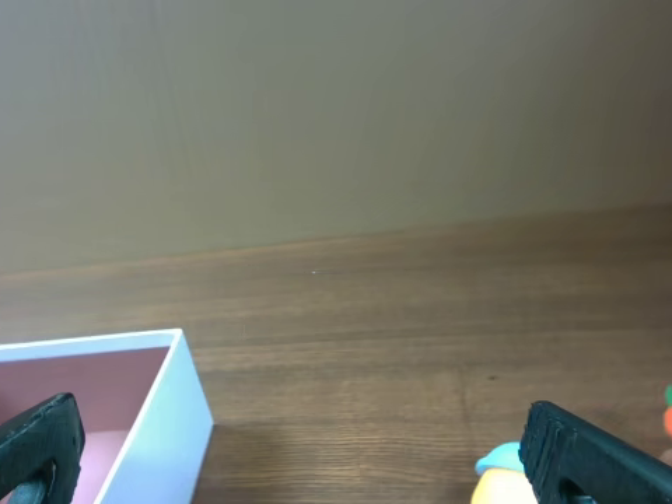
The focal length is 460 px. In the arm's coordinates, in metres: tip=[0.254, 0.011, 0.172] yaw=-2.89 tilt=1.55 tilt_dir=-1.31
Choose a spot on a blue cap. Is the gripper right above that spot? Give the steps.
Blue cap: at (503, 459)
Going straight down, the gripper lands: below the image
Gap right in the image ≈ 0.081 m
Gap up in the image ≈ 0.098 m
Image right, in the arm's axes = (cos(yaw), sin(yaw)) = (cos(-2.89), sin(-2.89)) = (-0.969, -0.249)
Image up, in the arm's axes = (-sin(yaw), cos(yaw)) = (0.249, -0.969)
Move = gap right × image right + gap up × image up = 0.081 × (-0.969, -0.249) + 0.098 × (0.249, -0.969) = (-0.054, -0.115) m
Target = tip + move = (0.254, 0.011) + (-0.054, -0.115) = (0.200, -0.104) m
Length of the move = √((-0.054)² + (-0.115)²) = 0.127 m
Lined up (within 0.02 m)? 0.127 ≥ 0.02, so no
